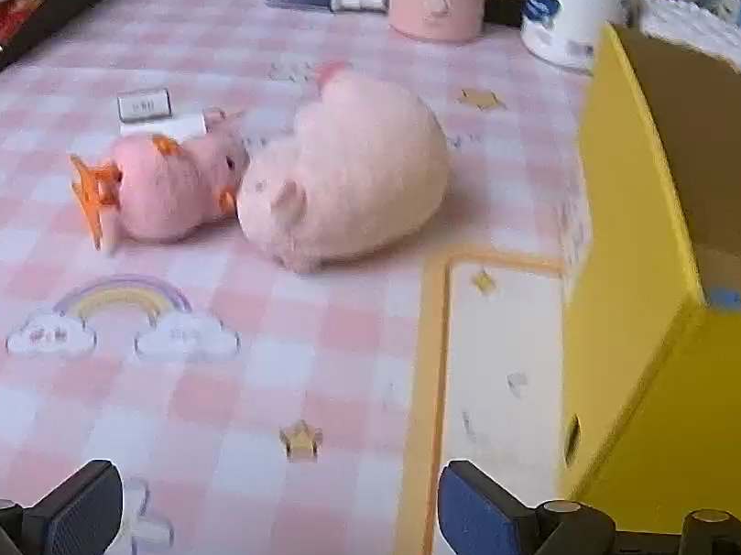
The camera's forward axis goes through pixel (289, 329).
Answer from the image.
Query: What is the position of the smaller pink plush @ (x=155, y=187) in millimetres, measured from the camera along the axes x right, y down, z forward?
Result: (-57, -59, 323)
Query: Camera-frame coordinates of the pale pink plush pig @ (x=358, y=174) (x right, y down, z forward), in millimetres?
Result: (37, -61, 300)
